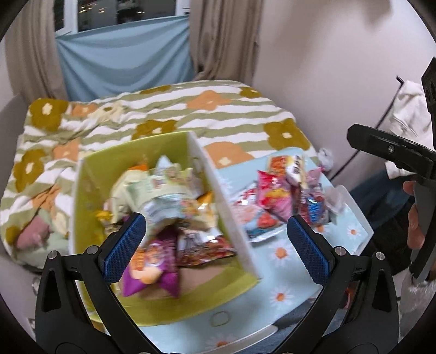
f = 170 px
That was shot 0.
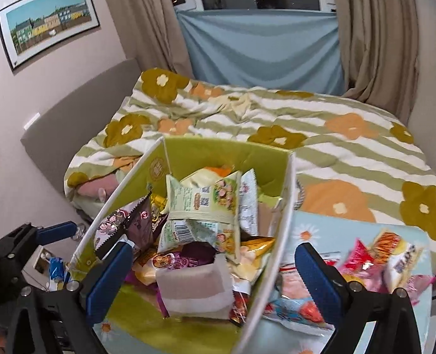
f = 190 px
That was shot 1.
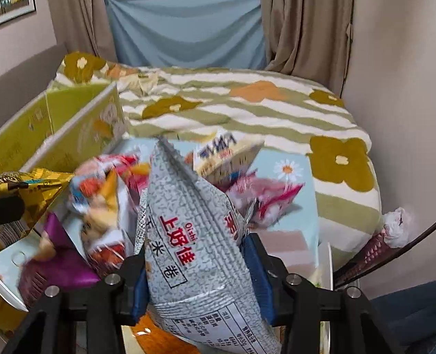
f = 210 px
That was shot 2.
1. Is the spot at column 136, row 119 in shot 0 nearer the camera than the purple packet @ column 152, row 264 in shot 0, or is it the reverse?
the purple packet @ column 152, row 264 in shot 0
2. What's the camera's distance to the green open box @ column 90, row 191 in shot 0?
27.2 centimeters
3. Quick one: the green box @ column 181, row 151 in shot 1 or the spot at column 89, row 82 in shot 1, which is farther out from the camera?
the spot at column 89, row 82 in shot 1
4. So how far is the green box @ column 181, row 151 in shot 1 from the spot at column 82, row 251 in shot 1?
25.2 centimeters
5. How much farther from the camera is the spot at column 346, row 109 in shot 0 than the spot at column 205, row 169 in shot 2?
48.9 centimeters
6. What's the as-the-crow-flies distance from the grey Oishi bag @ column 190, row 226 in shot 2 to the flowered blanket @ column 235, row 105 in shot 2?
83.6 centimeters
